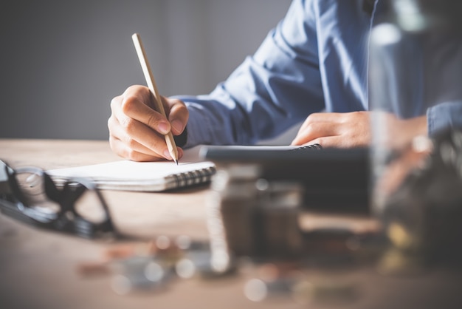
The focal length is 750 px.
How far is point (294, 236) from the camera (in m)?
0.690
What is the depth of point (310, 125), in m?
1.151
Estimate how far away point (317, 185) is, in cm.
80.8
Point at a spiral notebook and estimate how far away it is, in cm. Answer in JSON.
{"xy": [139, 174], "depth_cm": 95.8}
